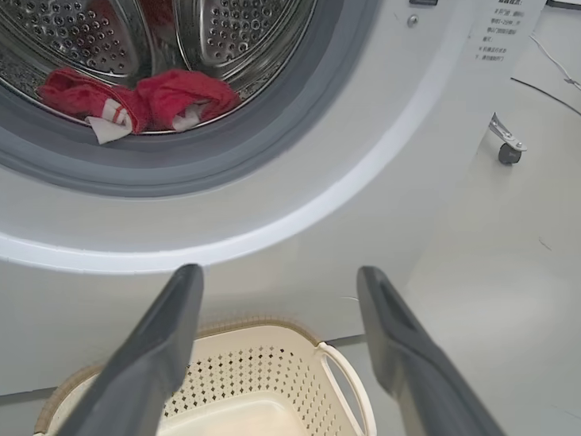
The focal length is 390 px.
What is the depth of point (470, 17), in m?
0.255
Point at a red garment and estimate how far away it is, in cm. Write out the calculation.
Pixel: (178, 87)
Edge pixels: (150, 107), (224, 83)
Size in pixels = √((224 − 150)² + (107 − 83)²) = 78 px
True size ≈ 6.8 cm
Distance = focal length × true size / size in pixels = 390 × 6.8 / 78 = 34.0 cm
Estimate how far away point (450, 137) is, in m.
0.320
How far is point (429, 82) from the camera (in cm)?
29.1
